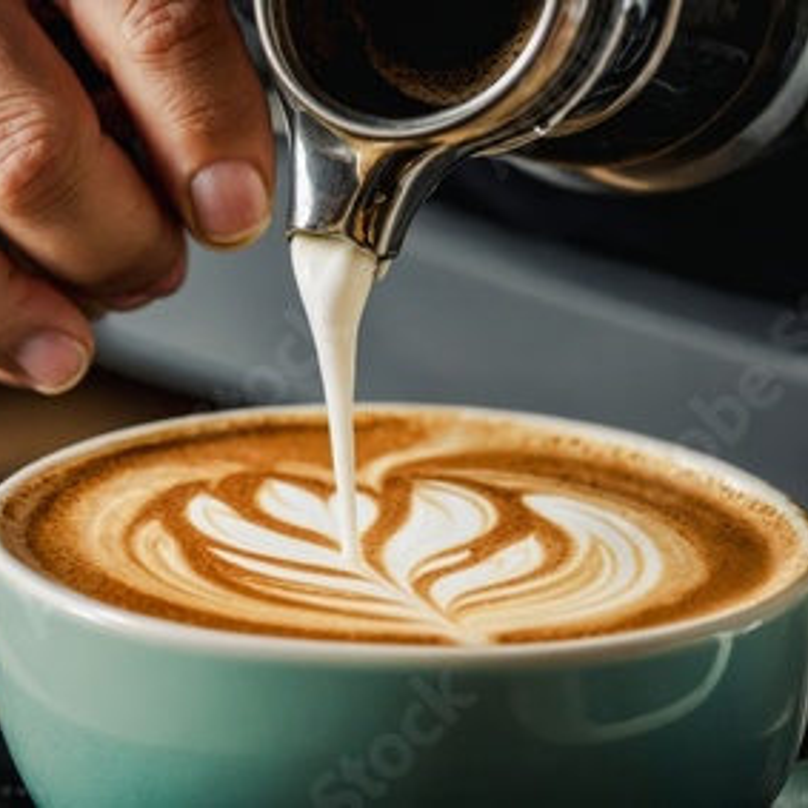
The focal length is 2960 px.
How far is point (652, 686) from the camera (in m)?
0.361
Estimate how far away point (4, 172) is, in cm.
42.8
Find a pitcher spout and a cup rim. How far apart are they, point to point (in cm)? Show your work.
Pitcher spout: pixel (361, 184), depth ≈ 36.6 cm
Cup rim: pixel (386, 652), depth ≈ 35.5 cm
Difference across the image ≈ 5.7 cm
Depth difference = 36.6 - 35.5 = 1.1 cm
Distance = sqrt(difference across the image^2 + depth difference^2) = sqrt(5.7^2 + 1.1^2) = 5.8 cm
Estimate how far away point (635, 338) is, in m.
0.509
